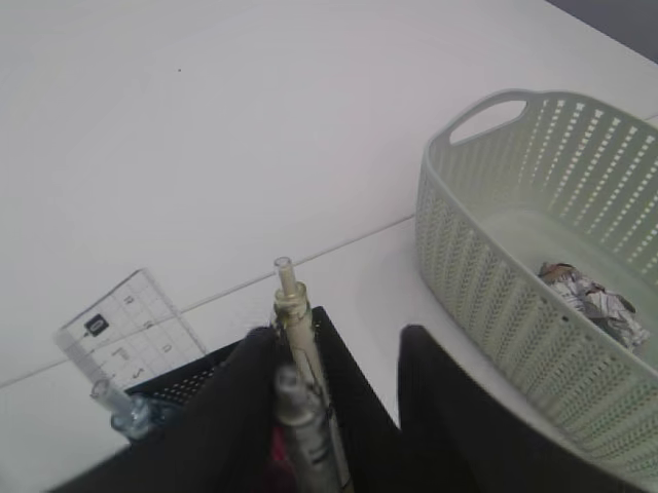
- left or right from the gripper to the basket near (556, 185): right
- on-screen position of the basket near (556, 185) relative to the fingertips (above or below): above
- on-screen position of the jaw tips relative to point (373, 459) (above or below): above
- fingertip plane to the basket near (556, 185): 24.4 cm
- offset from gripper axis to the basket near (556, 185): 15.5 cm right, then 2.6 cm down
